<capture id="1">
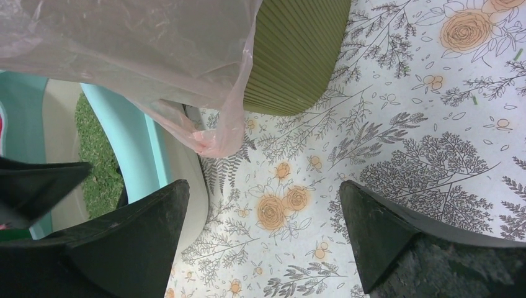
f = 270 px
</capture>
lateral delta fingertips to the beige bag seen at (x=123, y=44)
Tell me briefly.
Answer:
Just about 0.058 m to the left.
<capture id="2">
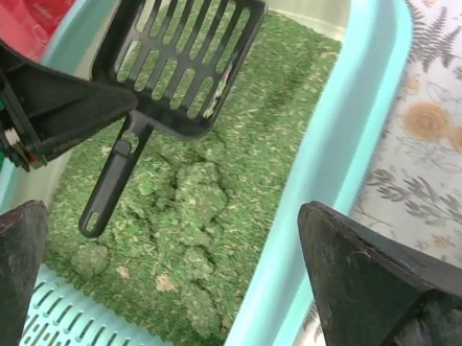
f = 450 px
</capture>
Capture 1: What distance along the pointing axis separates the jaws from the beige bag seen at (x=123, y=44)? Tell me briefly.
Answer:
0.023 m forward.
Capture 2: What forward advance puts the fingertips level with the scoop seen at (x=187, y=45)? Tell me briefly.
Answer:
0.192 m from the fingertips.
